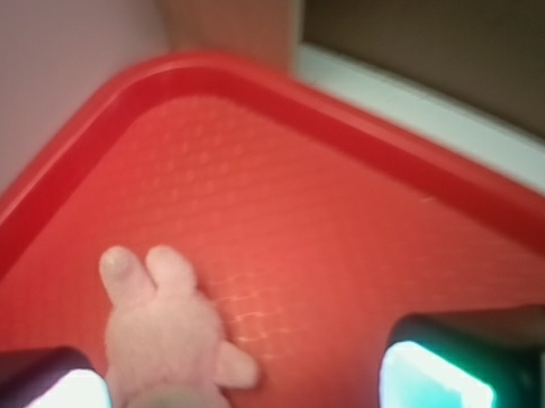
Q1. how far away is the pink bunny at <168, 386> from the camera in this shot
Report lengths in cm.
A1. 11.0cm

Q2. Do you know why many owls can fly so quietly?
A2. Their feathers have soft, fringed edges that break up the air and muffle the sound of their wings.

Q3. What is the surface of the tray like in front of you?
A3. It has a bumpy, embossed texture with small repeating raised marks.

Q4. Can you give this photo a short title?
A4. Plush bunny on a red tray

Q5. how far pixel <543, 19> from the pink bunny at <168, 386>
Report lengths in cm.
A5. 19.5cm

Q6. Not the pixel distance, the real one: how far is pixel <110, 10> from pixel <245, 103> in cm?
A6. 7.6cm

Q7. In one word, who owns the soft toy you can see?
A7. Unknown

